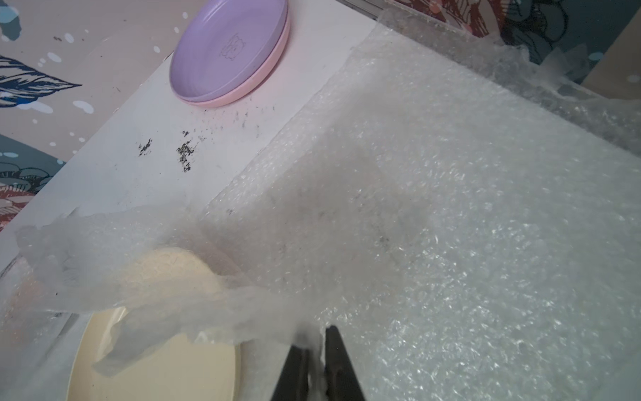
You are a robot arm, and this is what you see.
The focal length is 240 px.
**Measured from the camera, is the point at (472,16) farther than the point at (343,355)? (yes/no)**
yes

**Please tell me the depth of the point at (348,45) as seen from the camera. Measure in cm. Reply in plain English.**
The range from the camera to the point at (348,45) is 28.9 cm.

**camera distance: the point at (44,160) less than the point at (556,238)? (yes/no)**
no

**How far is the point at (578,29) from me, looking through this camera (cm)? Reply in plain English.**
The distance between the lens and the point at (578,29) is 20.6 cm.

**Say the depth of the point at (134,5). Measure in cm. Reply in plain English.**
The picture puts the point at (134,5) at a depth of 39.5 cm.

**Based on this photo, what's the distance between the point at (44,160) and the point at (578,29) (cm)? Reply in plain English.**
The point at (578,29) lies at a distance from the point at (44,160) of about 78.3 cm.

